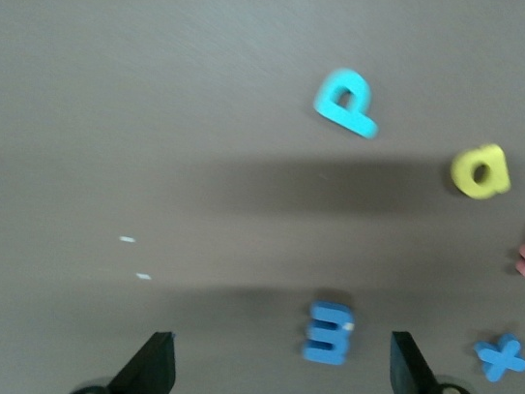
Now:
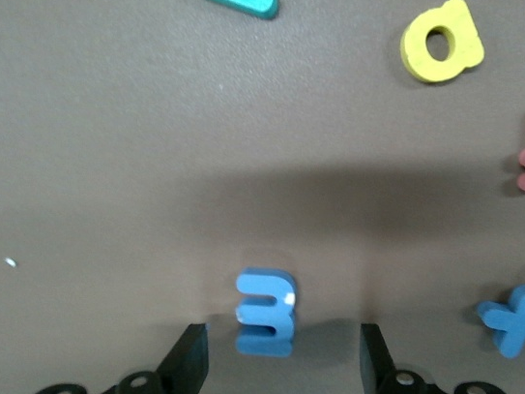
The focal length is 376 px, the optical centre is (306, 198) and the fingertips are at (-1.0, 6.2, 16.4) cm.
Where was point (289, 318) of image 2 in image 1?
[345, 340]
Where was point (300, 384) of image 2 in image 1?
[342, 384]
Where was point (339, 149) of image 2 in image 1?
[398, 230]
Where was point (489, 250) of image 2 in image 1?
[489, 308]
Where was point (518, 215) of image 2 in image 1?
[513, 287]
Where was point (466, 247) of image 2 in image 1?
[474, 304]
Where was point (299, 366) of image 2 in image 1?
[344, 372]
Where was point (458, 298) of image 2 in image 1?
[463, 337]
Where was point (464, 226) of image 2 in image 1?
[475, 289]
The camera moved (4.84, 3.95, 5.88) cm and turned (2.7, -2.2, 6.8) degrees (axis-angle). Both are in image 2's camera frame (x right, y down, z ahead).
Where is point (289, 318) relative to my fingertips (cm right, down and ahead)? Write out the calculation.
Same point in image 1: (345, 340)
Lens distortion: small
Corrected for the turn = (345, 340) rotated by (-2.7, 2.2, -6.8) degrees = (379, 355)
Parallax in x = 379 - 289 = 90 px
Pixels from centre = 379 - 306 = 73 px
Depth = (focal length * move right - pixels from centre * move ahead) / parallax = (376 * 4.84 - 73 * 5.88) / 90 = (1819.84 - 429.24) / 90 = 1390.6 / 90 = 15.5 cm
Right of the camera = (x - centre x) * depth / focal length = (289 - 306) * 15.5 / 376 = -0.7 cm
Down from the camera = (y - centre y) * depth / focal length = (318 - 198) * 15.5 / 376 = 4.9 cm
From the fingertips = (right, down, depth) - fingertips = (-0.7, 4.9, 15.5) - (-1.0, 6.2, 16.4) = (0.3, -1.3, -0.9) cm
Between the fingers? maybe
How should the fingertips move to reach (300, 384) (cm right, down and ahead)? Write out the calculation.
Same point in image 1: (342, 384)
Lens distortion: small
Corrected for the turn = (342, 384) rotated by (-2.7, 2.2, -6.8) degrees = (381, 401)
Parallax in x = 381 - 300 = 81 px
Pixels from centre = 381 - 306 = 75 px
Depth = (focal length * move right - pixels from centre * move ahead) / parallax = (376 * 4.84 - 75 * 5.88) / 81 = (1819.84 - 441) / 81 = 1378.84 / 81 = 17.0 cm
Right of the camera = (x - centre x) * depth / focal length = (300 - 306) * 17.0 / 376 = -0.3 cm
Down from the camera = (y - centre y) * depth / focal length = (384 - 198) * 17.0 / 376 = 8.4 cm
From the fingertips = (right, down, depth) - fingertips = (-0.3, 8.4, 17.0) - (-1.0, 6.2, 16.4) = (0.7, 2.2, 0.6) cm
Between the fingers? no
